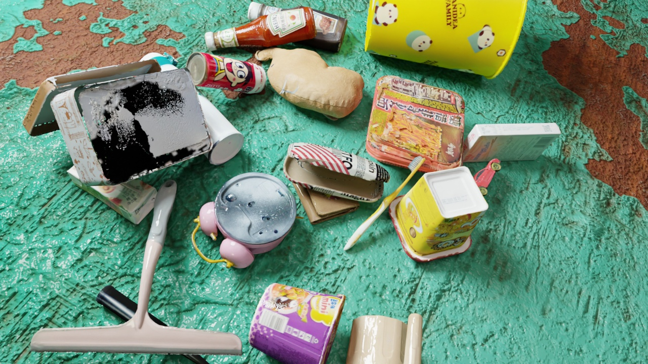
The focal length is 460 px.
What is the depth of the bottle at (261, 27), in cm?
86.9
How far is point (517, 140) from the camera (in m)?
0.806
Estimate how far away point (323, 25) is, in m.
0.907
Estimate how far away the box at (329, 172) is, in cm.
72.2
